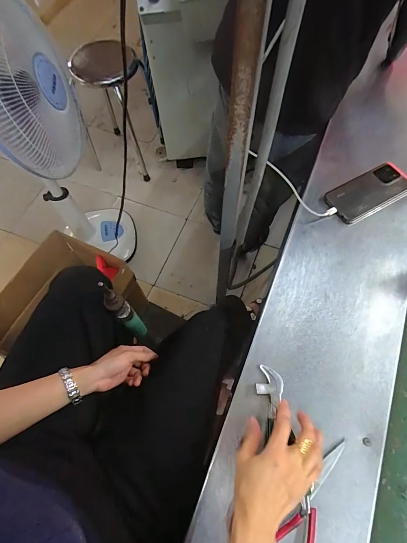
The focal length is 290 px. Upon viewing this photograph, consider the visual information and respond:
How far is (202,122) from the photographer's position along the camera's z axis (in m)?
1.491

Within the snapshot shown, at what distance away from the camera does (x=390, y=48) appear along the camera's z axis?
76.9 cm

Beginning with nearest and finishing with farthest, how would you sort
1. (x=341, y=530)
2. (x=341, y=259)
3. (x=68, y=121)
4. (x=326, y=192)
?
(x=341, y=530), (x=341, y=259), (x=326, y=192), (x=68, y=121)

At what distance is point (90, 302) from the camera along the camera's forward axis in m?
0.598

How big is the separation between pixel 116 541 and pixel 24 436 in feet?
0.637

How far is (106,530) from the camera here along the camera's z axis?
0.344m

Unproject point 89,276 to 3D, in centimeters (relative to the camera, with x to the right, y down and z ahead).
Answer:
(-21.9, 1.5, 57.3)

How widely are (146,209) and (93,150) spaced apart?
44.1cm

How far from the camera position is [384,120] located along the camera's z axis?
2.288 feet

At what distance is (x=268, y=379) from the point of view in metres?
0.446

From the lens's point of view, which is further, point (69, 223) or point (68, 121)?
point (69, 223)

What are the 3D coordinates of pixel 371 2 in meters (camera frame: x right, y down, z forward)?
(0.259, -0.408, 0.490)

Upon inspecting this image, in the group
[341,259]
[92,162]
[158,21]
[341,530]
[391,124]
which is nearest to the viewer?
[341,530]

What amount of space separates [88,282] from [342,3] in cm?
60.3

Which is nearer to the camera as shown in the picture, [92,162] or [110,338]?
[110,338]

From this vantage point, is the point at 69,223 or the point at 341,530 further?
the point at 69,223

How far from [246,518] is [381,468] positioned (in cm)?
24.7

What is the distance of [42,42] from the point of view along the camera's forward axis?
0.860 metres

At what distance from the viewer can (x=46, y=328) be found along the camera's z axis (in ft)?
1.954

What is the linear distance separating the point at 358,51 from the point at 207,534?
82.5 centimetres

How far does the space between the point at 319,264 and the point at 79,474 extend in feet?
1.710

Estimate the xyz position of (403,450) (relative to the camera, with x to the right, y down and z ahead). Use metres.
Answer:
(0.310, 0.278, 0.416)

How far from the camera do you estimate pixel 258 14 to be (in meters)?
0.308
